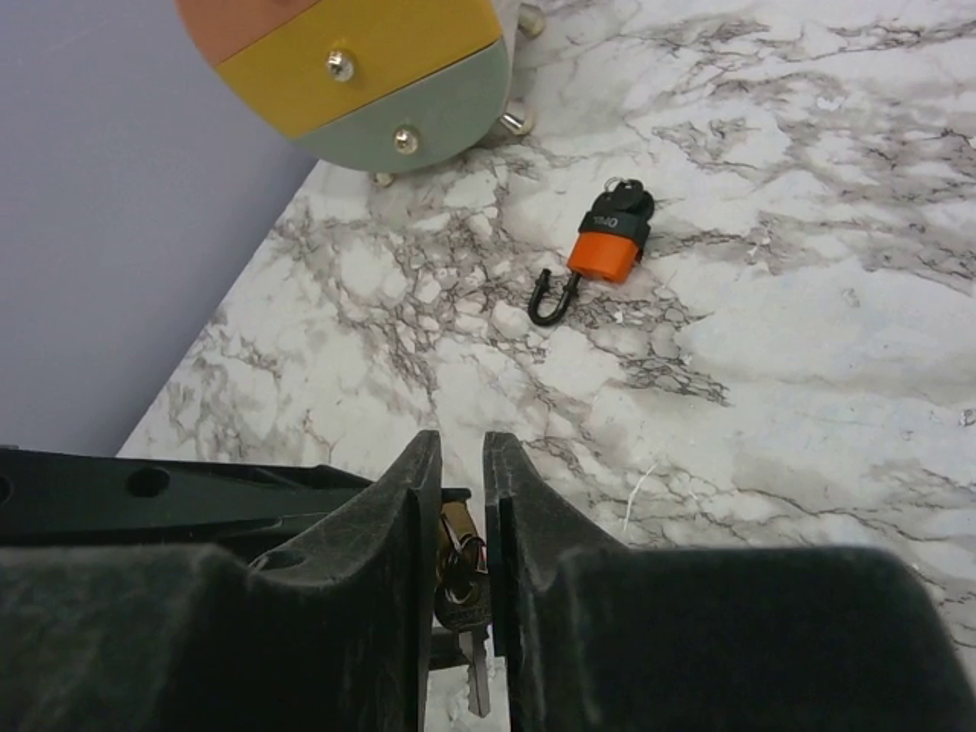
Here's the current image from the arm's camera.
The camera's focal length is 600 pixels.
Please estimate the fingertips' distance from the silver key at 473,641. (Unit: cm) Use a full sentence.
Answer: The separation between the fingertips and the silver key at 473,641 measures 4.7 centimetres.
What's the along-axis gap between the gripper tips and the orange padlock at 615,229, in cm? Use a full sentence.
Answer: Along the gripper's pointing direction, the orange padlock at 615,229 lies ahead of the fingertips by 22.8 centimetres.
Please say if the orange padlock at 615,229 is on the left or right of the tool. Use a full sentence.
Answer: The lateral correction needed for the orange padlock at 615,229 is to the right.
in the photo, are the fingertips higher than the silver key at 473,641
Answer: Yes.
